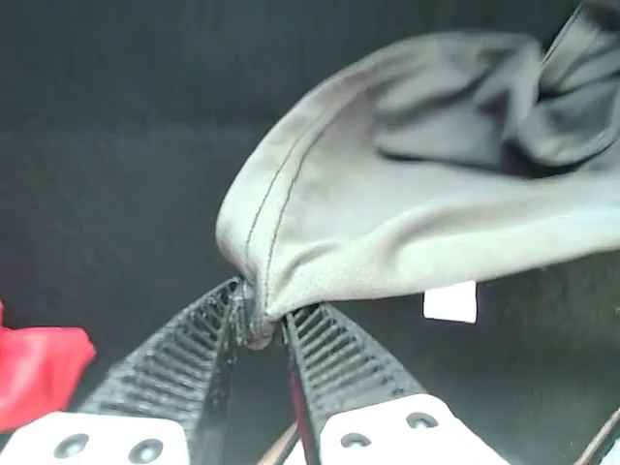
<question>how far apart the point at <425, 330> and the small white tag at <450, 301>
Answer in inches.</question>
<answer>0.9 inches</answer>
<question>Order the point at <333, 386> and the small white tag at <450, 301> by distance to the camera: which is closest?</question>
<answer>The point at <333, 386></answer>
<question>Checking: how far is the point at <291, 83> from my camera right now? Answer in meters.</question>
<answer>0.301 meters</answer>
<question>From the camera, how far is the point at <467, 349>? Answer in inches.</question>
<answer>10.7 inches</answer>
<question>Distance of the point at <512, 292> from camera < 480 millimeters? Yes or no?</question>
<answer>Yes</answer>
